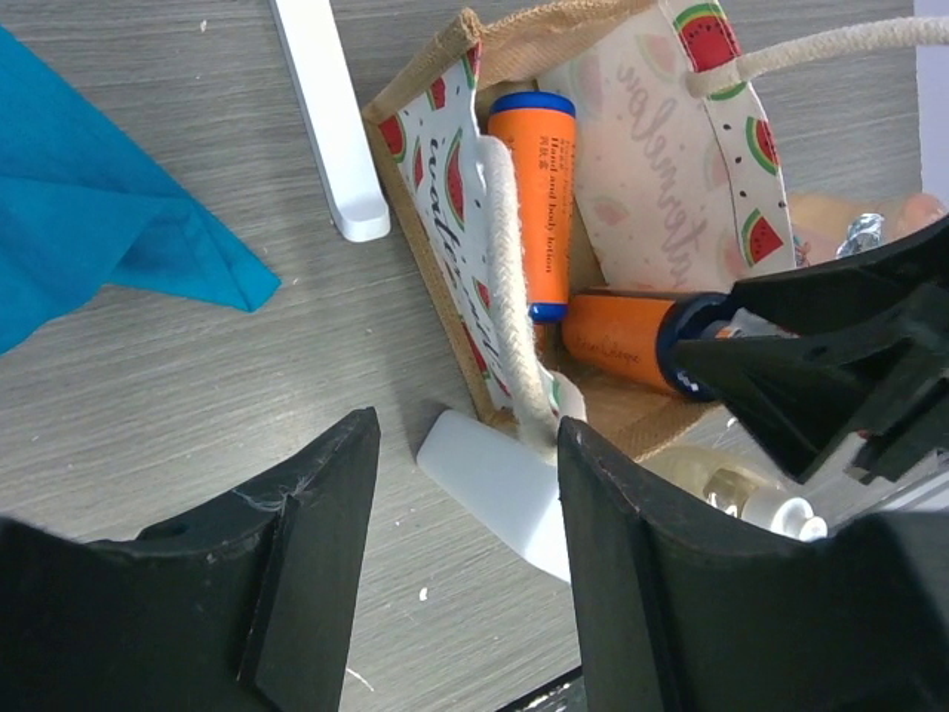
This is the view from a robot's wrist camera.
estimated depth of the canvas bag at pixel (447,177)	0.28 m
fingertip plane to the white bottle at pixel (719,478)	0.06 m
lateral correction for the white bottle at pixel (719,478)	Right
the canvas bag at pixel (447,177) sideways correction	Left: 0.01 m
